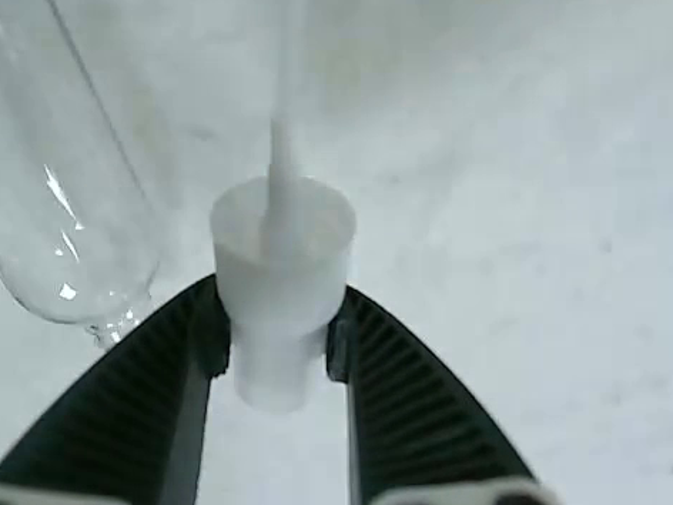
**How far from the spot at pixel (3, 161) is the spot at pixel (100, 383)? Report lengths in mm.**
~112 millimeters

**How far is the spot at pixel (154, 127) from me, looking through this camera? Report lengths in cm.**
~17.2 centimeters

